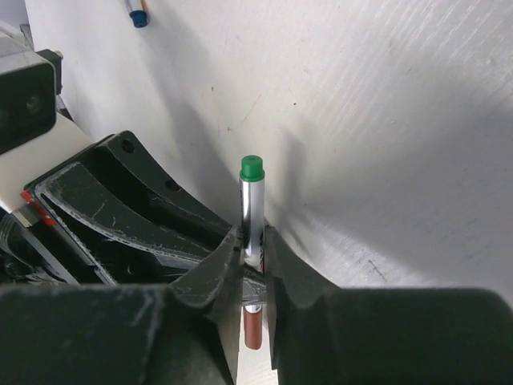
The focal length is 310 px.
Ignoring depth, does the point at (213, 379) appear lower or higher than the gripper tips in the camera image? Lower.
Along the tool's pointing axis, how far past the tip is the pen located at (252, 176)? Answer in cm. 0.8
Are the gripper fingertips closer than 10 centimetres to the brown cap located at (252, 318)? Yes.
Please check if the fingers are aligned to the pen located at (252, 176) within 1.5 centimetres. No.
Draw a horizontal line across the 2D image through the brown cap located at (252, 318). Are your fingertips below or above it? Above.
